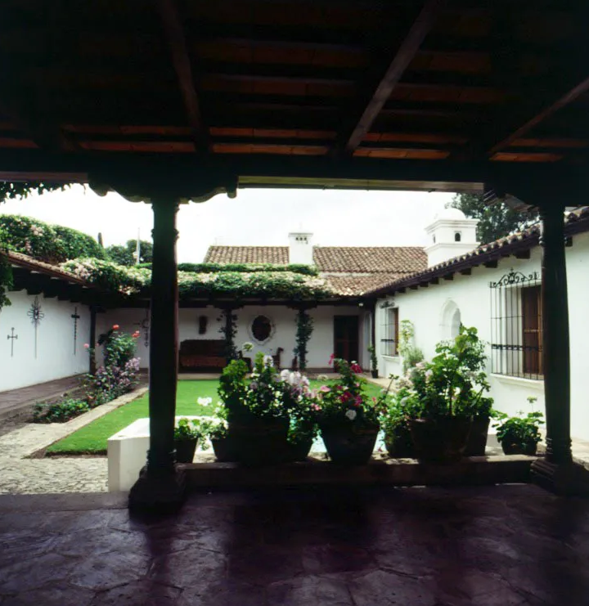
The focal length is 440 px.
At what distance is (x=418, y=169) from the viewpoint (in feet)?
11.5

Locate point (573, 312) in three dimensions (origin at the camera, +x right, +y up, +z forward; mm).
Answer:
(3831, -137, 6108)

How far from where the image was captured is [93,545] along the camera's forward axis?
258 centimetres

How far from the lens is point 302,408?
11.8ft

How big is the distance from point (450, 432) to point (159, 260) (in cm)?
271

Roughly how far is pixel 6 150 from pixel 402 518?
3.85 m

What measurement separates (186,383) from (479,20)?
37.6 ft

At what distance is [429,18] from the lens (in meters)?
1.86

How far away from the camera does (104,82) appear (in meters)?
2.47

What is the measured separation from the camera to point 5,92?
2.38 m

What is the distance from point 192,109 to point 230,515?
263 cm

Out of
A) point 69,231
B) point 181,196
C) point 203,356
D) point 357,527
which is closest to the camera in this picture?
point 357,527

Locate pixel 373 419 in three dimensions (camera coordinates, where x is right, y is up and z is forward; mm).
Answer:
(643, -948, 3588)

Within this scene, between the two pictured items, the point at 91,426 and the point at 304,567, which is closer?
the point at 304,567

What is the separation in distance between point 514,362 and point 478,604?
20.3ft

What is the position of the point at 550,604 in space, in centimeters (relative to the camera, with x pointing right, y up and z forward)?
(120, -142, 207)

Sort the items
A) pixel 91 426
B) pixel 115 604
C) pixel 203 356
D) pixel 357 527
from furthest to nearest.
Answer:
pixel 203 356
pixel 91 426
pixel 357 527
pixel 115 604

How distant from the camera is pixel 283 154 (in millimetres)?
3396

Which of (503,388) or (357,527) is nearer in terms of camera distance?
(357,527)

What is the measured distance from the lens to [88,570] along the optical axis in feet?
7.62

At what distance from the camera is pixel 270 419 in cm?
343

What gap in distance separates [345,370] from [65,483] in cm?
318

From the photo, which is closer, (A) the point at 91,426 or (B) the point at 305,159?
(B) the point at 305,159
